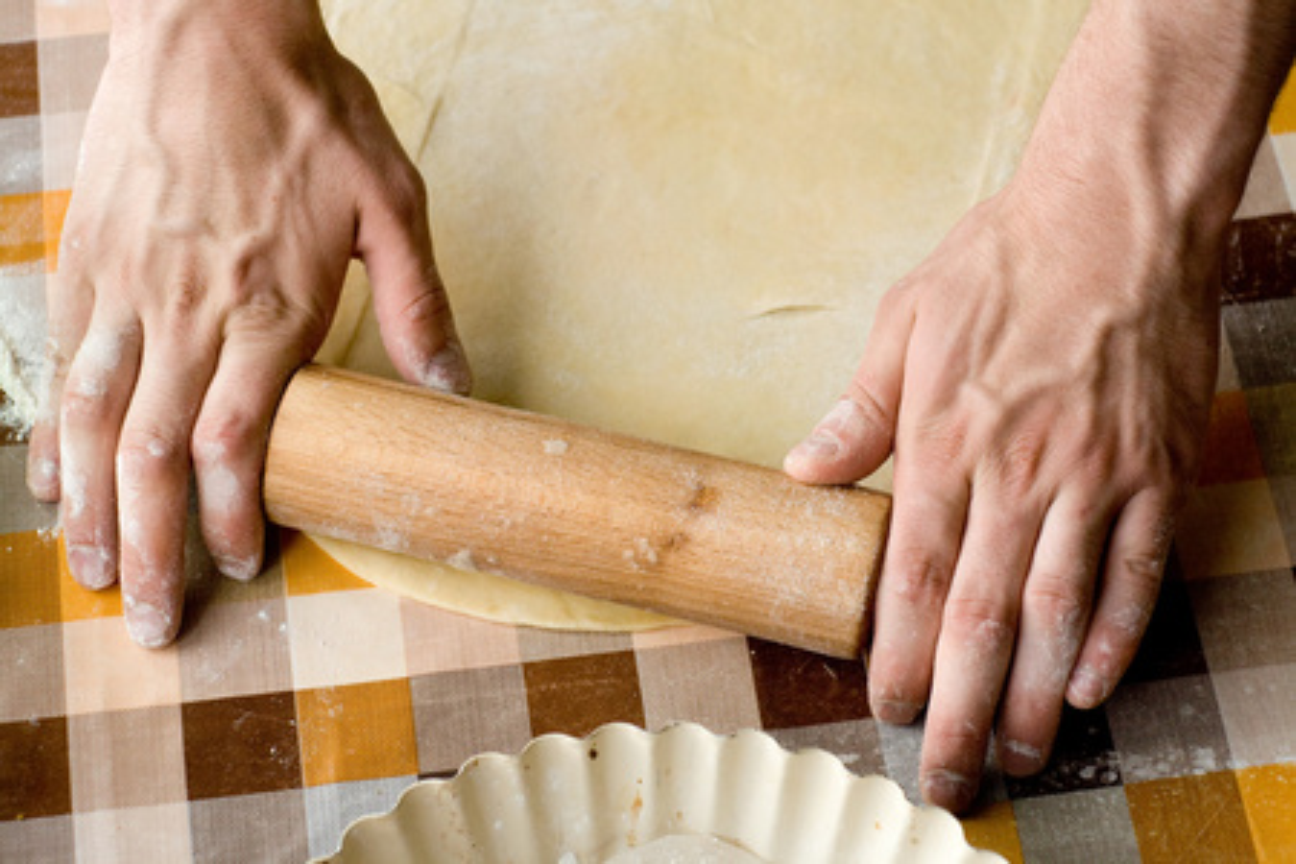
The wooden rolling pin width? About 4.8 cm
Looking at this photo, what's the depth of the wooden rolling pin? About 71.1 cm
